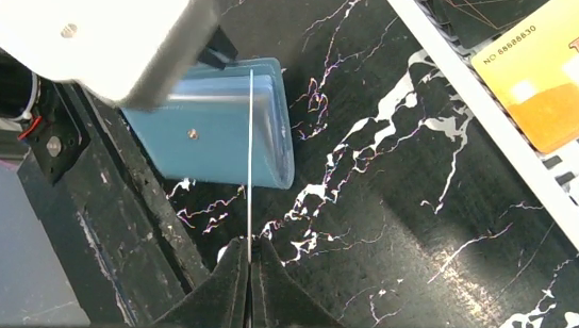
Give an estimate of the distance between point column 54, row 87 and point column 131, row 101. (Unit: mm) 365
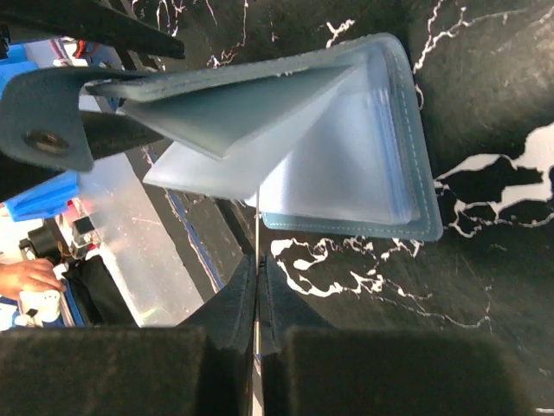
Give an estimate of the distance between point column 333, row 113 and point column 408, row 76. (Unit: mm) 31
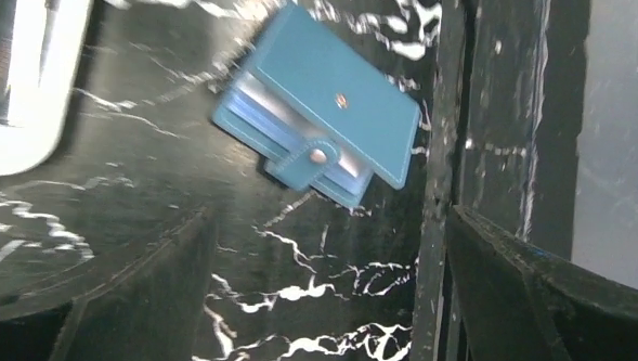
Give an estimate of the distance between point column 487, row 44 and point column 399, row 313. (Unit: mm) 205
